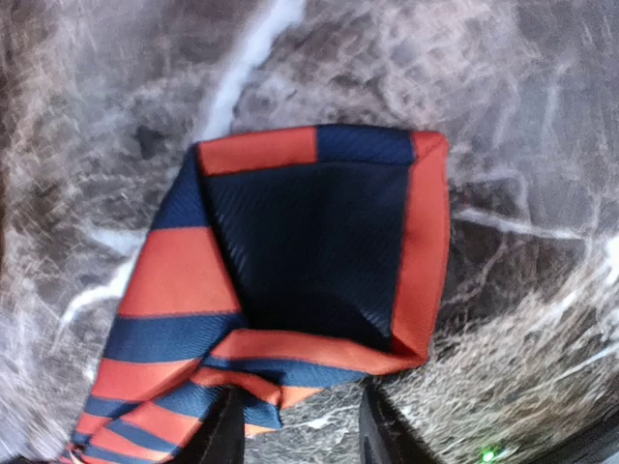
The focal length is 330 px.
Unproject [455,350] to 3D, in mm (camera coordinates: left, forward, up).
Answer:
(-47, 89, -36)

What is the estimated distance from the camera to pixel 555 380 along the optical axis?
0.312 feet

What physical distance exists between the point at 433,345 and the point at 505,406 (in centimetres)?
5.8

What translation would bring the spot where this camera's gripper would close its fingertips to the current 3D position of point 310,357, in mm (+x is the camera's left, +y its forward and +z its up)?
(-2, -19, 23)

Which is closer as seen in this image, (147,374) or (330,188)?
(330,188)

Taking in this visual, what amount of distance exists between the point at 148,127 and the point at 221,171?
0.068ft

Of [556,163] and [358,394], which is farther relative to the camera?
[358,394]

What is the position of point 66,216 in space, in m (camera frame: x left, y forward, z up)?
(0.067, 0.078, 0.005)

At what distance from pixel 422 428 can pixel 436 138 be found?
4.33 inches

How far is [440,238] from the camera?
0.213 ft

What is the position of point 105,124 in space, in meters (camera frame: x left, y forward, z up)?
(0.046, 0.066, 0.025)

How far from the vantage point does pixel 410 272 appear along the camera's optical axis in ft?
0.220

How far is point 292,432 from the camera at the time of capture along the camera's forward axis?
11.5cm

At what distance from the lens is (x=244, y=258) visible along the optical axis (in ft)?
0.230

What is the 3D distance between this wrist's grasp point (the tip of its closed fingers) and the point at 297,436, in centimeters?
3.7

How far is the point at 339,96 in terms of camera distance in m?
0.060

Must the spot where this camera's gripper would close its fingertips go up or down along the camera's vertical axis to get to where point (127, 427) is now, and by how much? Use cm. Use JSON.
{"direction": "down", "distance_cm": 2.9}

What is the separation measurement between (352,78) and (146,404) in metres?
0.116

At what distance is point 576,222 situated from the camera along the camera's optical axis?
67mm

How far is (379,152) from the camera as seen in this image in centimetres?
6.1

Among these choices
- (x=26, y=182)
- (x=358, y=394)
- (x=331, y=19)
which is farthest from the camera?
(x=358, y=394)

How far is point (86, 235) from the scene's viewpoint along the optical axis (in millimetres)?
80

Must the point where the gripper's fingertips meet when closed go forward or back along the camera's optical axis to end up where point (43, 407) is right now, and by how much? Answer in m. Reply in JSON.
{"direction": "forward", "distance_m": 0.051}

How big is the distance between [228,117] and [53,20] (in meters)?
0.055

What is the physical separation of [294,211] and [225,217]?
0.048 feet

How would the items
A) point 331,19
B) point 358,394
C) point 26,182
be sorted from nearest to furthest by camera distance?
1. point 331,19
2. point 26,182
3. point 358,394

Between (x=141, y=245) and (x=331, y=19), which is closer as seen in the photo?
(x=331, y=19)
